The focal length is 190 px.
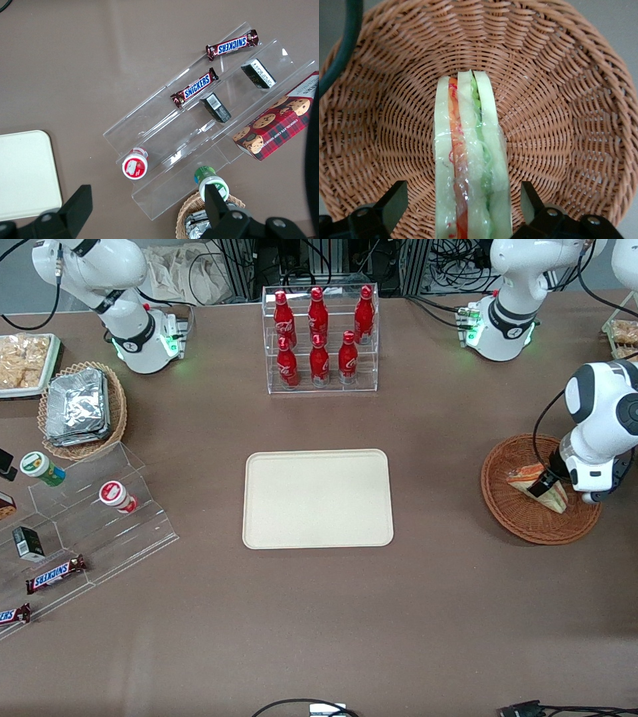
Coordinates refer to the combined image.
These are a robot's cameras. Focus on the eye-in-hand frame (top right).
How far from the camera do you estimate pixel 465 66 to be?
19.2 centimetres

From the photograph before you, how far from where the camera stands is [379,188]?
220 mm

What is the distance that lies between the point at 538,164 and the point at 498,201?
3.71 inches

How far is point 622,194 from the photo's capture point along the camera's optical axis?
16.3 cm

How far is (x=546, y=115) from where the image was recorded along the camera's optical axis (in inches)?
7.76

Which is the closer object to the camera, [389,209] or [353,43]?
[389,209]

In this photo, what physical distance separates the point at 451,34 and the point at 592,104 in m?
0.144

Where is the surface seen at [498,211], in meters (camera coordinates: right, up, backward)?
(0.012, -0.058, -0.126)

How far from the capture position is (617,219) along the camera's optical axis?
0.557 ft

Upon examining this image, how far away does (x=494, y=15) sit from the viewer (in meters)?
0.159

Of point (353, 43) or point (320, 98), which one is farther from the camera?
point (320, 98)

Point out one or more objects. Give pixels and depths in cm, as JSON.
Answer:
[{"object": "sandwich", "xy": [468, 165], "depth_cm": 12.9}]

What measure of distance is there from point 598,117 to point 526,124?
0.215 feet

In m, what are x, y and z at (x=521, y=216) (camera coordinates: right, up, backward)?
(0.049, -0.109, -0.223)

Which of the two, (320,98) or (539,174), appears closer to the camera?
(320,98)

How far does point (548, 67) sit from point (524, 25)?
48 mm

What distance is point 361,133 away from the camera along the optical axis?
0.204m

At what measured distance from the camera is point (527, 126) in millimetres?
200
